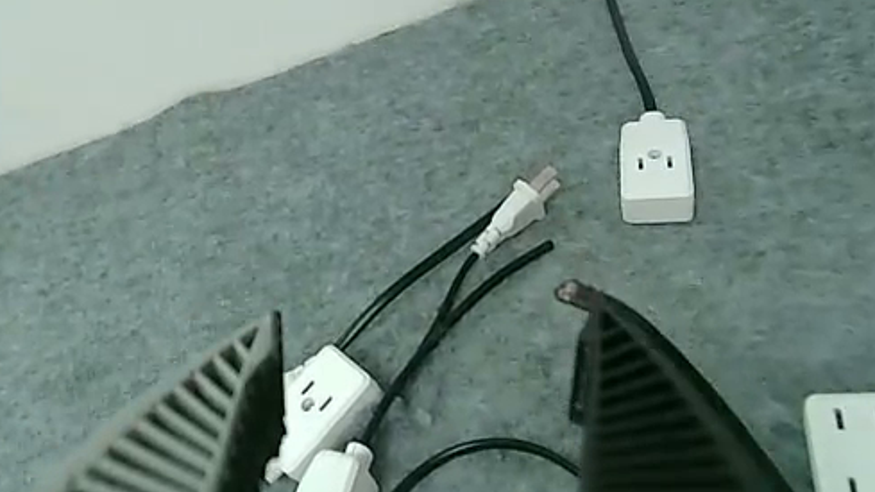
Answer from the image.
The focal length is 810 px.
A gripper closing on the white plug block at column 657, row 192 needs an opening of about 1.2in.
